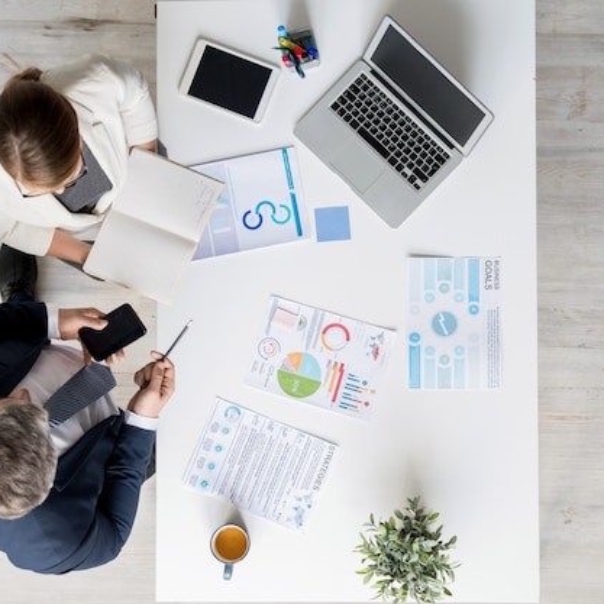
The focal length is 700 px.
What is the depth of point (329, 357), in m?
1.561
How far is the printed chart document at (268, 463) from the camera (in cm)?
155.7
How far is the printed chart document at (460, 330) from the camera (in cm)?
155.7
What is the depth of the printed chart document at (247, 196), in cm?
157.2
